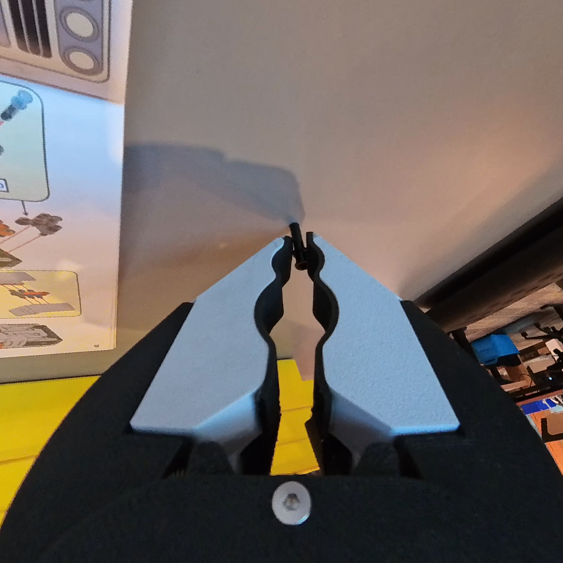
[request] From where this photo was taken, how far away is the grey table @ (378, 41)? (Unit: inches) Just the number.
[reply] 3.6
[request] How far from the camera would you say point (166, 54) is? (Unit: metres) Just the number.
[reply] 0.085
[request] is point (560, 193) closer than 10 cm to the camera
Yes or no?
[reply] No
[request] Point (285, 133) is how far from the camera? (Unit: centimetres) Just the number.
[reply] 11.3
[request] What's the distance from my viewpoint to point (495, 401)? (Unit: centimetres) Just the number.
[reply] 6.7
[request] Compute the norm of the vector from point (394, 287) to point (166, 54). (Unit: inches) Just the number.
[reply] 8.3
